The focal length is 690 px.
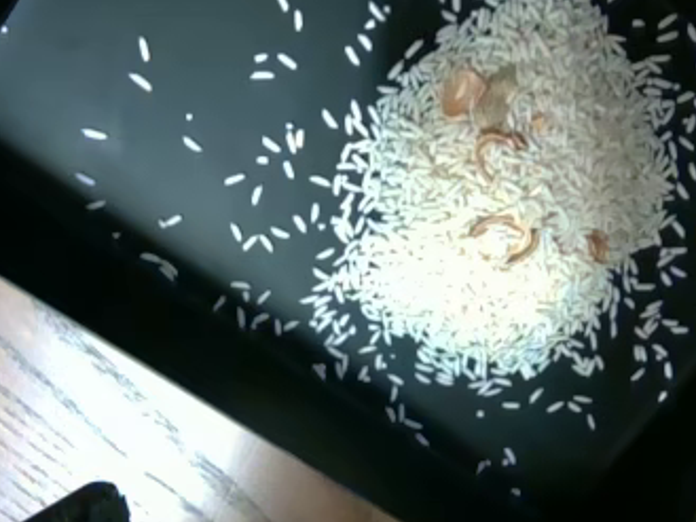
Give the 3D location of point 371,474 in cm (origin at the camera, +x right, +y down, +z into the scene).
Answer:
(0.8, 6.9, 22.0)

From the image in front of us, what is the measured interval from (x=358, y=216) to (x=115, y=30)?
0.092 meters

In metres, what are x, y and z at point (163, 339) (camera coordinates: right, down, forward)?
(-0.055, 0.024, 0.214)

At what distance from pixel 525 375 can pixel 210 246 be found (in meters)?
0.118

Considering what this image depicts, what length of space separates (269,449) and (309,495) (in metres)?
0.024

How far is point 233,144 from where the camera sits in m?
0.222

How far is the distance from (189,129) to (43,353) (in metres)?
0.093

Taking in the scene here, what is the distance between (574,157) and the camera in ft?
0.716

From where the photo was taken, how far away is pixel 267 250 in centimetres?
23.0

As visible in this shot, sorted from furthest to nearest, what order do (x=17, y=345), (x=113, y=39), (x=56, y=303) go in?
1. (x=17, y=345)
2. (x=113, y=39)
3. (x=56, y=303)

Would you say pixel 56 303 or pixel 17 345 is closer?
pixel 56 303

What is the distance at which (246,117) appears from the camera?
219 millimetres

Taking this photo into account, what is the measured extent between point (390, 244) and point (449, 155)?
0.114ft

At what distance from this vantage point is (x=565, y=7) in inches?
8.26

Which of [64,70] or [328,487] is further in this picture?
[328,487]

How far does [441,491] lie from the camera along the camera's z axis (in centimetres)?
23.9

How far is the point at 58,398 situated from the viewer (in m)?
0.246

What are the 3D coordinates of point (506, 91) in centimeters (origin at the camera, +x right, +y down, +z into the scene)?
(5.0, -5.3, 21.5)

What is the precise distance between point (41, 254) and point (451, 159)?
0.420 feet

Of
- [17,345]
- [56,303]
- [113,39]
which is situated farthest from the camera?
[17,345]

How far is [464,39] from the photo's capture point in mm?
212

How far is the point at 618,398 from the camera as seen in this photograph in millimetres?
243

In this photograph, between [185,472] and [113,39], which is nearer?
[113,39]
